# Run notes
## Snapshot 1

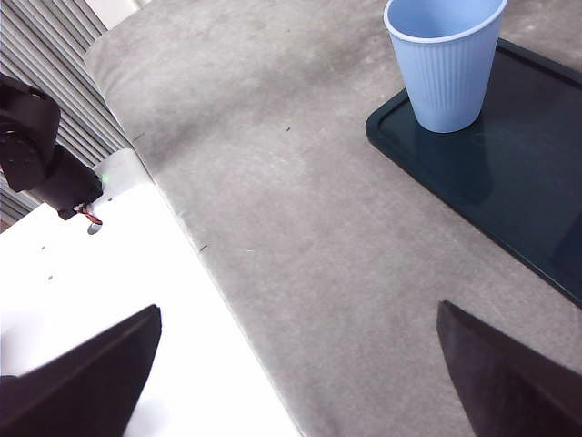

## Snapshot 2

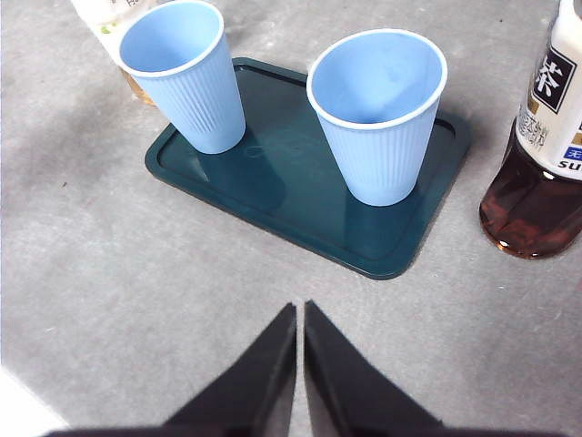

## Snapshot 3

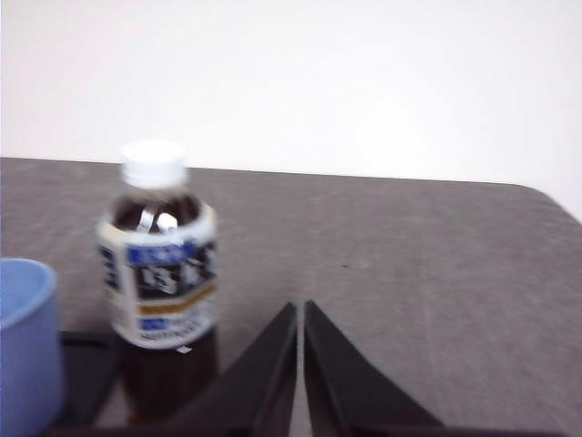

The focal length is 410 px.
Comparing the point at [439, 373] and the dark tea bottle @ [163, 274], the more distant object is the point at [439, 373].
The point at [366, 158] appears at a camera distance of 0.720 m.
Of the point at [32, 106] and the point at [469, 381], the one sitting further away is the point at [32, 106].
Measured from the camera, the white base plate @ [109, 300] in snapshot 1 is 0.394 m away.
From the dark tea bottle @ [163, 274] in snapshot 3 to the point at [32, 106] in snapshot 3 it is 0.636 m.
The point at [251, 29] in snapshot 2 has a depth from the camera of 0.464 m.
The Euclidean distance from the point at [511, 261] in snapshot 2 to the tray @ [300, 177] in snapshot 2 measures 0.172 m.
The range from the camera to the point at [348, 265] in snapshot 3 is 0.487 m.
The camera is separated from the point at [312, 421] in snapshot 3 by 0.114 m.
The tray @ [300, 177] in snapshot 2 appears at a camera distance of 0.349 m.
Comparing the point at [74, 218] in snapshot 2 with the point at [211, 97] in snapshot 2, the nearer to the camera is the point at [211, 97] in snapshot 2.
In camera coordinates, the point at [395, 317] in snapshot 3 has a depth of 0.410 m.
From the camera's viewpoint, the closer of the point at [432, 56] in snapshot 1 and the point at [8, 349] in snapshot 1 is the point at [432, 56] in snapshot 1.
